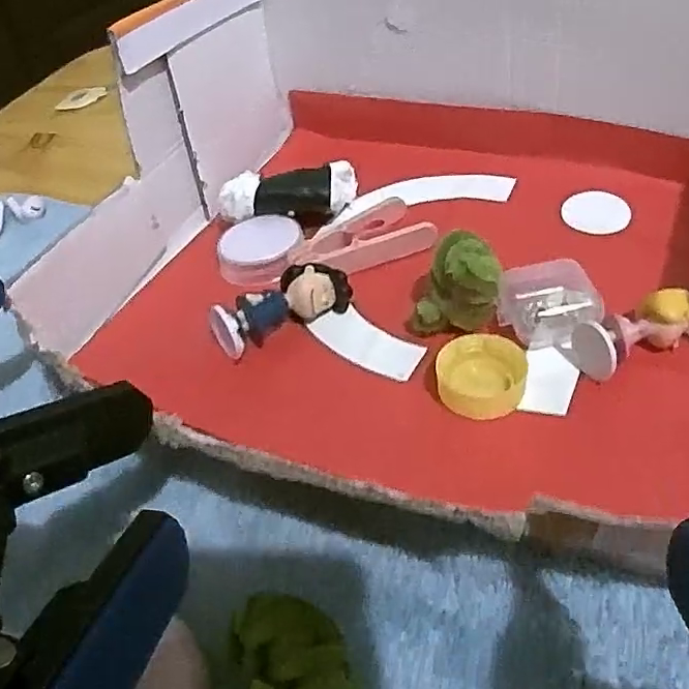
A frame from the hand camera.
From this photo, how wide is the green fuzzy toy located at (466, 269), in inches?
Around 1.0 in.
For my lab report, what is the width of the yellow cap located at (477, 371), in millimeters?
Around 29 mm.
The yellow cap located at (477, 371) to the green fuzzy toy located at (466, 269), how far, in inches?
Around 1.4 in.
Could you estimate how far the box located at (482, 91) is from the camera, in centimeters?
Around 30.3 cm.
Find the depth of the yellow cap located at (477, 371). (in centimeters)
Around 21.4 cm.
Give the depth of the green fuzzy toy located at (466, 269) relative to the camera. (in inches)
Around 8.5 in.
